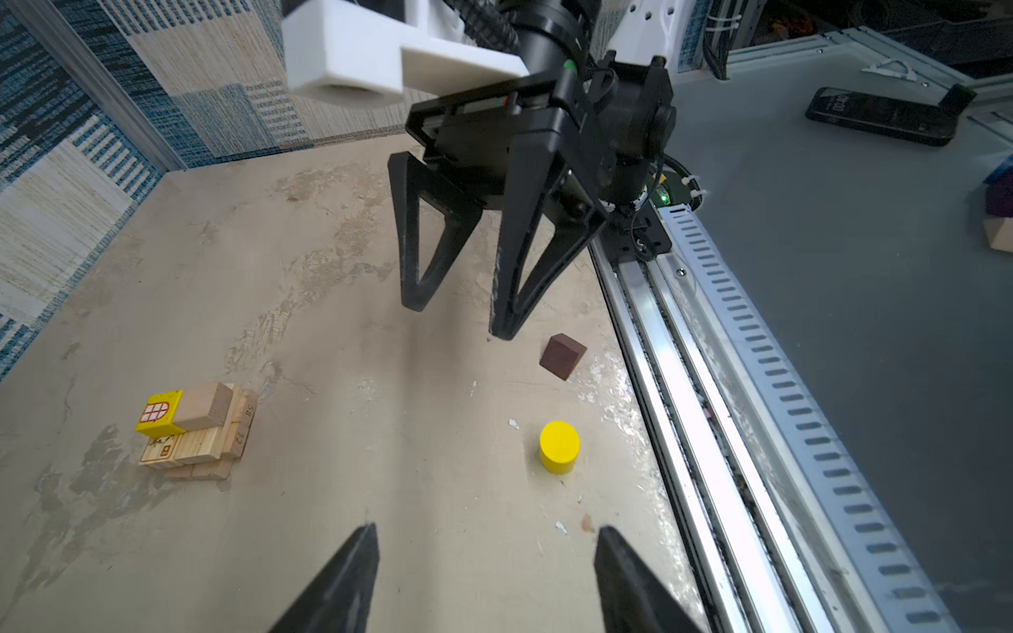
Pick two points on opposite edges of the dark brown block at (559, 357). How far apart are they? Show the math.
Actual size ≈ 3.5 cm
Edges: (551, 371), (572, 338)
Apparent size = √((572 - 551)² + (371 - 338)²) = 39 px
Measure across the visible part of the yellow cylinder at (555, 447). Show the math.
Actual size ≈ 3.0 cm
Edges: (540, 447), (580, 447)
Apparent size = 580 - 540 = 40 px
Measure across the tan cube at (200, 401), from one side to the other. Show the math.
Actual size ≈ 3.3 cm
Edges: (198, 387), (206, 428)
Apparent size = √((206 - 198)² + (428 - 387)²) = 42 px
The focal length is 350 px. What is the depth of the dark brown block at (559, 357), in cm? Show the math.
Depth = focal length · actual size / apparent size = 350 · 3.5 / 39 = 31.4 cm
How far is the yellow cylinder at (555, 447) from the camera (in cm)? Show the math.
Depth = focal length · actual size / apparent size = 350 · 3.0 / 40 = 26.2 cm
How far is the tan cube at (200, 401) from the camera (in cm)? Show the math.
Depth = focal length · actual size / apparent size = 350 · 3.3 / 42 = 27.5 cm
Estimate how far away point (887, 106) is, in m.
0.468
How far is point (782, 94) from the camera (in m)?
0.542
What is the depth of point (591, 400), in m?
0.316
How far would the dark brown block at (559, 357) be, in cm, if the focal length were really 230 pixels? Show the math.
Depth = focal length · actual size / apparent size = 230 · 3.5 / 39 = 20.6 cm
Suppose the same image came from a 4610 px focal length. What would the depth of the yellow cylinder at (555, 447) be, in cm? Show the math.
Depth = focal length · actual size / apparent size = 4610 · 3.0 / 40 = 345.8 cm
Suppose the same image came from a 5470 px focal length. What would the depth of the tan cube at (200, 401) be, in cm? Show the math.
Depth = focal length · actual size / apparent size = 5470 · 3.3 / 42 = 429.8 cm
